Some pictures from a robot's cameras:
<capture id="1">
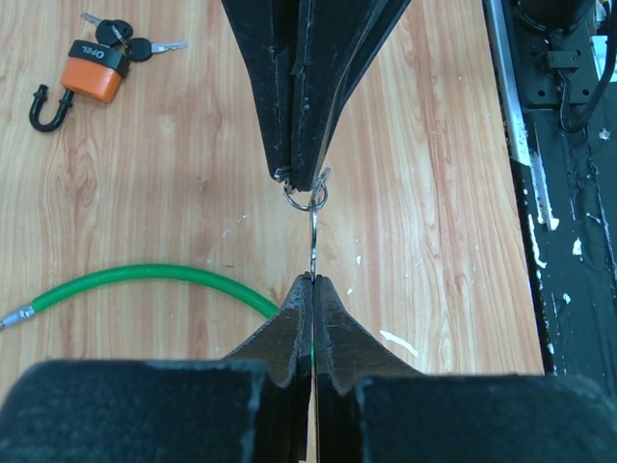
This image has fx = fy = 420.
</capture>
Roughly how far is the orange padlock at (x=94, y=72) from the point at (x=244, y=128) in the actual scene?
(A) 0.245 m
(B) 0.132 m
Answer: B
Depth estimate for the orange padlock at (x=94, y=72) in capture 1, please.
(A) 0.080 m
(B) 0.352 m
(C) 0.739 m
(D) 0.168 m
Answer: B
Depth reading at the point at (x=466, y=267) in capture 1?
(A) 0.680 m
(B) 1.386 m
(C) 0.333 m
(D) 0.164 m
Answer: C
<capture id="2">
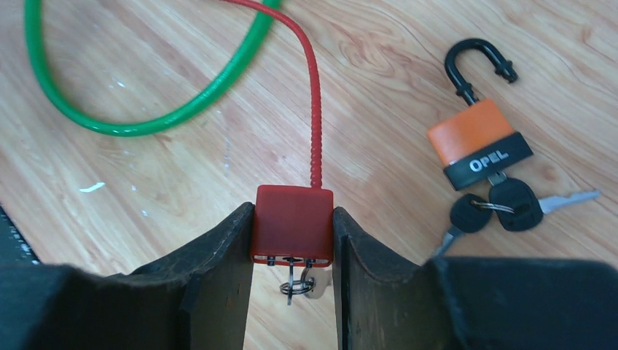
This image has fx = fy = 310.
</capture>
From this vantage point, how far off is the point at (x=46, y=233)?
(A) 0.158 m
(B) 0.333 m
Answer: B
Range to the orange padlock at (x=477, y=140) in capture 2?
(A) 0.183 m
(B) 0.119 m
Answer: A
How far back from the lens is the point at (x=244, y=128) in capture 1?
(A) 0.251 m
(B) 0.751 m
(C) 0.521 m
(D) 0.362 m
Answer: D
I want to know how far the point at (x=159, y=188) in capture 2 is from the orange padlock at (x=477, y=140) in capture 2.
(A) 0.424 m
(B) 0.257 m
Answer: B
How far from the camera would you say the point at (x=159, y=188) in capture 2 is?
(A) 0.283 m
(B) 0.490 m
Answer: A
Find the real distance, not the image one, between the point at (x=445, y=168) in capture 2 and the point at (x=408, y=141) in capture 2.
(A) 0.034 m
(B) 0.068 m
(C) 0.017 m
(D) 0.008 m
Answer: A
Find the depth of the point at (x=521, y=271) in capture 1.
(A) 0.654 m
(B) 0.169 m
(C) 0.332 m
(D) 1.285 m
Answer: C
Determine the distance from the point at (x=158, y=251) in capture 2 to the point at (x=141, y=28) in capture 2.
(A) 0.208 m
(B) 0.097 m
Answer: A
